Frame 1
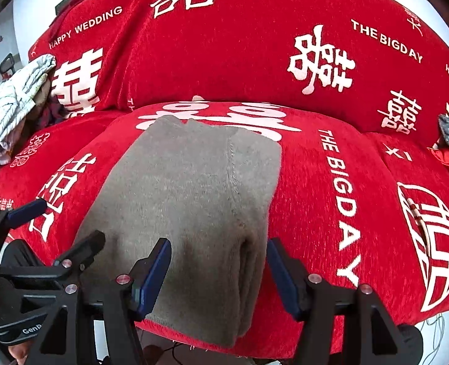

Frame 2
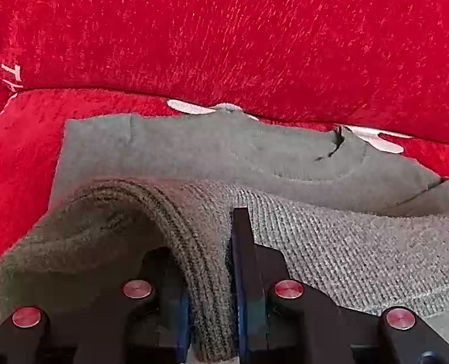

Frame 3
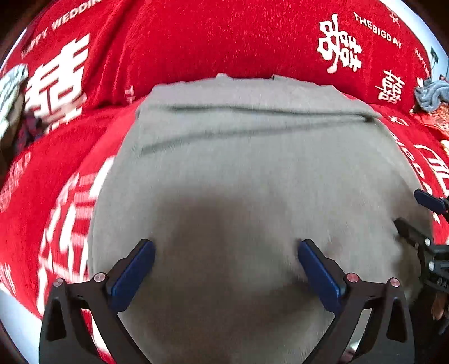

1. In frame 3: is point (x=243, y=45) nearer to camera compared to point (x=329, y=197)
nope
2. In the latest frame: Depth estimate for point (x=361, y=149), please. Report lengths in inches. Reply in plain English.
6.5 in or so.
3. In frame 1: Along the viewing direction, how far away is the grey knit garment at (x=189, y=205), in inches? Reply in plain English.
Roughly 6.9 in.
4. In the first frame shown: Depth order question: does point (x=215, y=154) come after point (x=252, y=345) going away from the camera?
yep
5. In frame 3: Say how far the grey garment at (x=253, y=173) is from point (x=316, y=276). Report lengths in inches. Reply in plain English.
That's roughly 3.7 in.
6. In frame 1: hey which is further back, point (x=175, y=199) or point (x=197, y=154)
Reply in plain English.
Point (x=197, y=154) is farther.
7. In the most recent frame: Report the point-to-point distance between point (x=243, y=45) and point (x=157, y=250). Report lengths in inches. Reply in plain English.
I get 16.8 in.
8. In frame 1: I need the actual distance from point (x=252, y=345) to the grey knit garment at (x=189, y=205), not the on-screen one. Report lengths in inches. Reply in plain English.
Looks like 6.1 in.
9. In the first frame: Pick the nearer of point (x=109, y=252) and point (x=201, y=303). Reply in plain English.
Point (x=201, y=303) is closer to the camera.
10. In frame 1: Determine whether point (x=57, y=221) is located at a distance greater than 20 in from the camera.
nope
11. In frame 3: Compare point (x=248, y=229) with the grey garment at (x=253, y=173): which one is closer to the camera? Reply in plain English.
Point (x=248, y=229), I think.
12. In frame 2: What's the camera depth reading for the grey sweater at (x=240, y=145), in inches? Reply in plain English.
13.8 in or so.
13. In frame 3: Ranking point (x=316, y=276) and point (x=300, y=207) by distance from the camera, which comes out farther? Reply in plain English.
The farther one is point (x=300, y=207).
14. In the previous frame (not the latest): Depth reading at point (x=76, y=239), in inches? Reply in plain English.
4.9 in, roughly.
